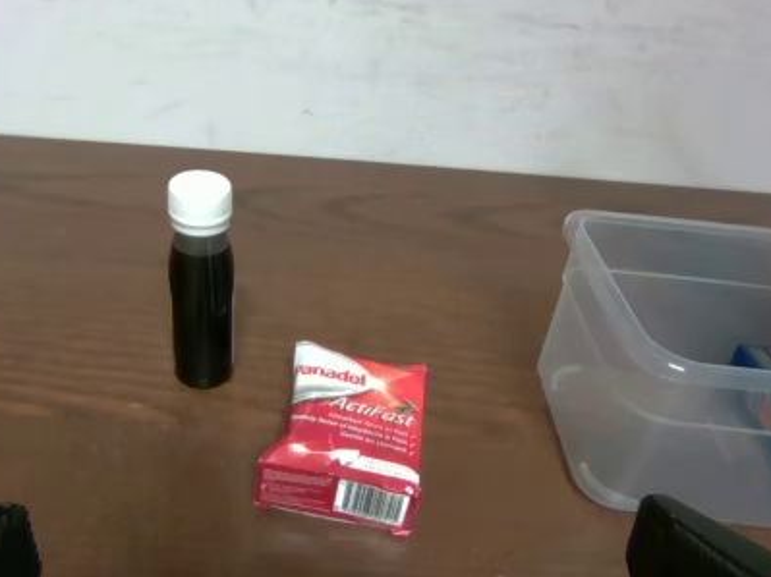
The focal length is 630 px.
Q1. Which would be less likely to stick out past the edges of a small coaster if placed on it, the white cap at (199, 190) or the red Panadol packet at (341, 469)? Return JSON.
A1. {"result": "the white cap"}

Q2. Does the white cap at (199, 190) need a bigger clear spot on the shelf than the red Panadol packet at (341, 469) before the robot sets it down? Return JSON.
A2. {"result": "no"}

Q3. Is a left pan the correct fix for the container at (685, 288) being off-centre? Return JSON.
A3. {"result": "no"}

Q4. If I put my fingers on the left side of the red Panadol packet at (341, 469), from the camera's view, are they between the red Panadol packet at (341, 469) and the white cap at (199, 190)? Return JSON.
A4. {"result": "yes"}

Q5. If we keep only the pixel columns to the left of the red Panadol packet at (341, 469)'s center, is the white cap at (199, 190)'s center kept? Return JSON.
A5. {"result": "yes"}

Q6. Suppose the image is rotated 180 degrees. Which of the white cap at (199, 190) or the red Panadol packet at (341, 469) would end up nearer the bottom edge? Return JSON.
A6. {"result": "the white cap"}

